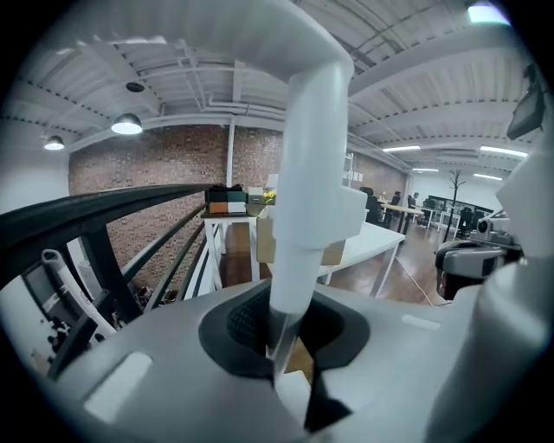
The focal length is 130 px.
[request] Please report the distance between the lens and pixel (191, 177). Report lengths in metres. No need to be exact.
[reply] Around 2.38 m.
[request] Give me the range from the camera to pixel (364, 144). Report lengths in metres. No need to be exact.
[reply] Close to 3.38 m.
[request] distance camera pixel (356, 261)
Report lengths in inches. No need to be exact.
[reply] 17 in, roughly.
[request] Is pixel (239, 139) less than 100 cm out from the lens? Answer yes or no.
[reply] no
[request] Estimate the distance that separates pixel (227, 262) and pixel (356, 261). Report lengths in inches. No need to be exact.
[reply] Best guess: 59 in.
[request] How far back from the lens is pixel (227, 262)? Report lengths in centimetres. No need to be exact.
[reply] The camera is 153 cm from pixel (227, 262).
